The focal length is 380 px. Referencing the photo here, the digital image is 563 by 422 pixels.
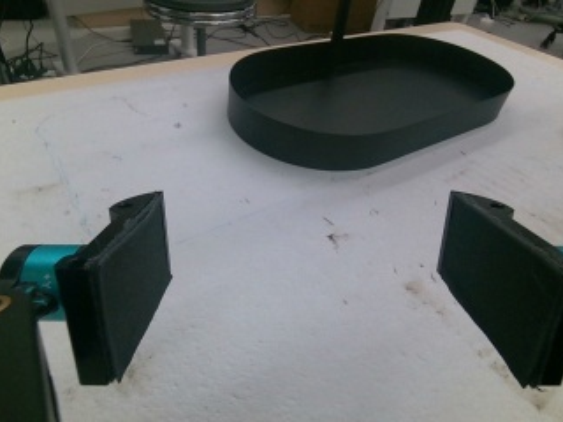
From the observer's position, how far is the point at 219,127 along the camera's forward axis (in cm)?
30.2

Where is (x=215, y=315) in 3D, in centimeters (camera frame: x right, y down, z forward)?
(-3.1, 4.9, 17.7)

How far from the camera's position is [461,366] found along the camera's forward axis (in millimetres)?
173

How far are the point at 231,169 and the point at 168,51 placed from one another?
1990 millimetres

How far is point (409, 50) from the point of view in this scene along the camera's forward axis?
0.439m

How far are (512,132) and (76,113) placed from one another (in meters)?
0.377

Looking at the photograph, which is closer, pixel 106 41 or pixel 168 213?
pixel 168 213

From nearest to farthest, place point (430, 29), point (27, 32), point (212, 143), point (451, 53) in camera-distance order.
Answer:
point (212, 143) < point (451, 53) < point (430, 29) < point (27, 32)

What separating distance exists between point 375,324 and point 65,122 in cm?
26.0

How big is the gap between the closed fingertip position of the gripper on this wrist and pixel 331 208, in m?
0.133

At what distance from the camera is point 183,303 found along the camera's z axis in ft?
0.590

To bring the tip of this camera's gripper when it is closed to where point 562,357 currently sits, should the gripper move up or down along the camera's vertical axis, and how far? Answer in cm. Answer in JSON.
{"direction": "down", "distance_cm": 2.0}

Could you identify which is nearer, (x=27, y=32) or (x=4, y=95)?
(x=4, y=95)

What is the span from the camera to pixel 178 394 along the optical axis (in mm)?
149

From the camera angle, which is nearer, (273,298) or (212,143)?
(273,298)

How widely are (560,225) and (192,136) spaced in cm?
26.3

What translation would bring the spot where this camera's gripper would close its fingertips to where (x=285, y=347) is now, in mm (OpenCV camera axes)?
(-5, 53, 56)

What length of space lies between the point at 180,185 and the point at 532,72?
47.5 cm

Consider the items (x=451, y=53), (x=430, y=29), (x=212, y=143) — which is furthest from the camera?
(x=430, y=29)

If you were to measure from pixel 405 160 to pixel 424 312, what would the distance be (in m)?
0.137

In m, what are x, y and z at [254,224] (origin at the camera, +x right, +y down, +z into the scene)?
(-0.016, 0.008, 0.225)

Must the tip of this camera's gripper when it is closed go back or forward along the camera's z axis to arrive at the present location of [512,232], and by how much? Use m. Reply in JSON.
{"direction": "back", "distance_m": 0.032}

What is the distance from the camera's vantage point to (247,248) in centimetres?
21.0

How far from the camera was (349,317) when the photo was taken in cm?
18.5

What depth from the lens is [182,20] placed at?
3.147 feet

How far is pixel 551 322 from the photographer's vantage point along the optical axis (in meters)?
0.070

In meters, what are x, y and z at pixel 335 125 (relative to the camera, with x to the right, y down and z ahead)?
(0.045, -0.071, 0.322)
